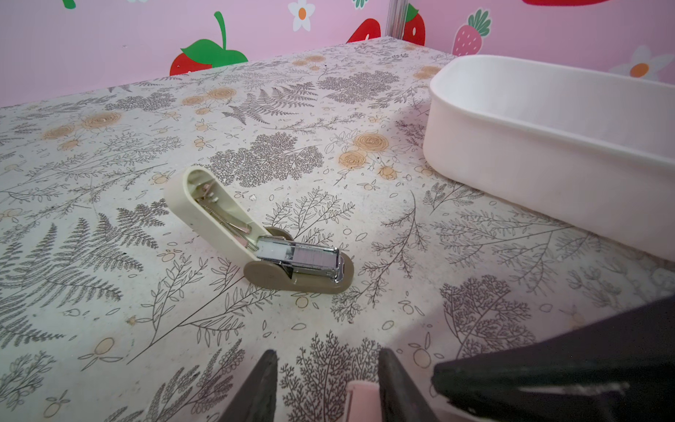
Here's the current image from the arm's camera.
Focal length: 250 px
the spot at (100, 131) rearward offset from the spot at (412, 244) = 0.10 m
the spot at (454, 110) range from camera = 0.19 m
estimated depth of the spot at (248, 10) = 0.46 m
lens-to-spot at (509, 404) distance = 0.08 m
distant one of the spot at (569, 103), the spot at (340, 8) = The spot at (340, 8)
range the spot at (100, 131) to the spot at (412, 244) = 0.36 m
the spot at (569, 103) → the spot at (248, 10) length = 0.51 m
